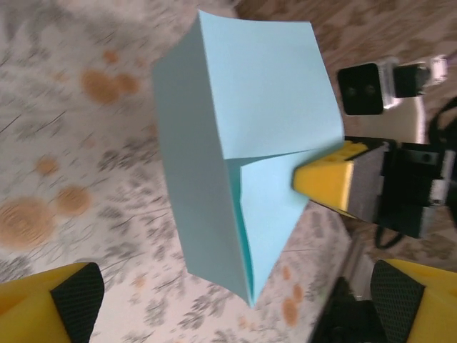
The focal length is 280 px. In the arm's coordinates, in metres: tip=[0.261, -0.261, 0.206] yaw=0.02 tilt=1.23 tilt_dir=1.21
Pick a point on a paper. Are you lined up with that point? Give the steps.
Paper: at (237, 114)
Spot straight below the gripper: (50, 325)
Gap right in the picture: about 0.023 m
Gap up in the picture: about 0.108 m
Picture right, in the arm's axes = (cos(yaw), sin(yaw)) = (cos(0.02), sin(0.02)) = (1.000, 0.020)
Picture up, in the arm's axes = (-sin(yaw), cos(yaw)) = (-0.020, 1.000)
Move = gap right * picture right + gap up * picture up = 0.023 * (1.000, 0.020) + 0.108 * (-0.020, 1.000) = (0.021, 0.108) m
Goal = tip + move = (0.261, -0.261) + (0.021, 0.108) = (0.282, -0.153) m
Distance to move = sqrt(0.021^2 + 0.108^2) = 0.110 m
Lined up (within 0.02 m)? 0.110 >= 0.02, so no
